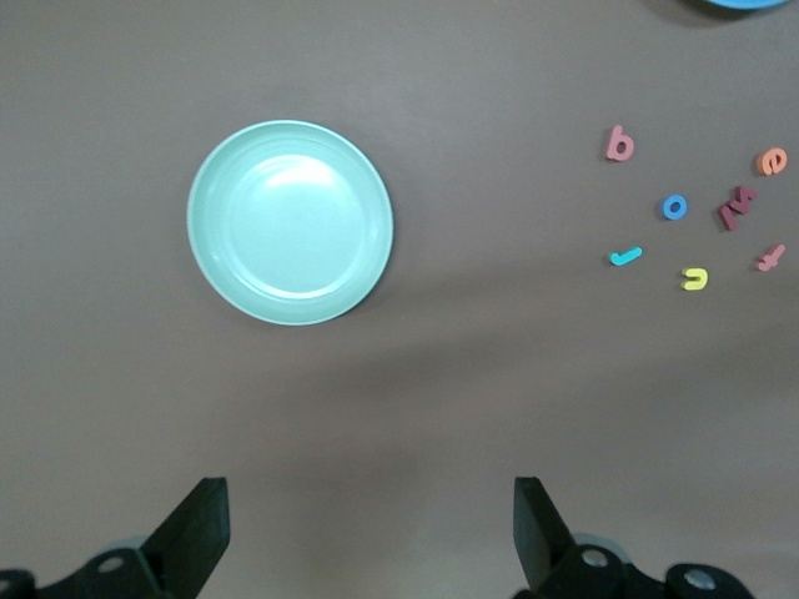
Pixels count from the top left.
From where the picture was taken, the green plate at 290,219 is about 19.2 inches away.
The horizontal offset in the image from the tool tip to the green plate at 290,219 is 4.1 inches left.
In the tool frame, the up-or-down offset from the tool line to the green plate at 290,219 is 4.7 inches up.
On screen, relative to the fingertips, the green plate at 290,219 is higher.
